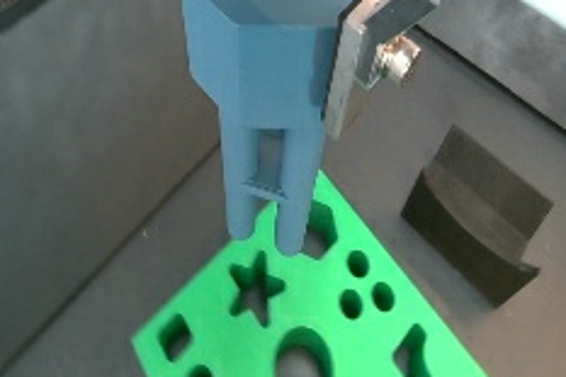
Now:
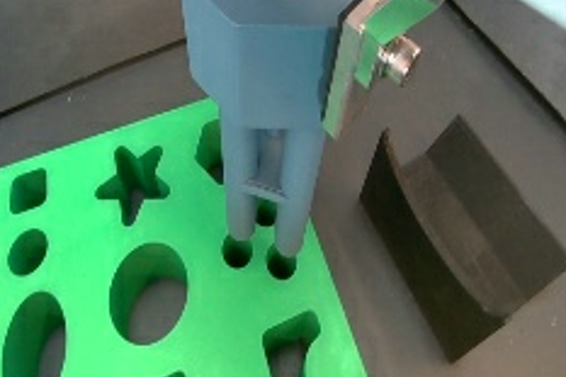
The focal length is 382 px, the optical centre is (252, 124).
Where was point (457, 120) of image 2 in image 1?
[453, 128]
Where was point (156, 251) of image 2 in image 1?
[290, 334]
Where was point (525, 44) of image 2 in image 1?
[475, 44]
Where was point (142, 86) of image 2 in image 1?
[202, 195]
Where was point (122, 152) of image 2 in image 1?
[233, 268]
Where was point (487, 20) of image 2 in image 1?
[442, 31]
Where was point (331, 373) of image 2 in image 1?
[443, 359]
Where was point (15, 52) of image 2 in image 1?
[92, 216]
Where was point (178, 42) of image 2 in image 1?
[217, 145]
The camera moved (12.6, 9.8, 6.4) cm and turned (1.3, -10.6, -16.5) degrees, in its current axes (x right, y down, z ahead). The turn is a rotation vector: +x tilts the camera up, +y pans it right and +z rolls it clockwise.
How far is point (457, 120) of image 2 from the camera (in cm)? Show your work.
In image 1: (453, 128)
Lens distortion: small
Corrected for the turn = (453, 128) rotated by (-1.3, 10.6, 16.5) degrees = (541, 213)
Disparity in y = 213 - 120 = 93 px
Pixels from centre = 213 - 124 = 89 px
Depth = (focal length × move down - pixels from centre × move ahead) / disparity = (382 × 9.8 - 89 × 6.4) / 93 = (3743.6 - 569.6) / 93 = 3174 / 93 = 34.1 cm
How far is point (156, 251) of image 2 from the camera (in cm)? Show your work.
In image 1: (290, 334)
Lens distortion: small, but non-square pixels can throw off triangulation
Depth ≈ 28.1 cm
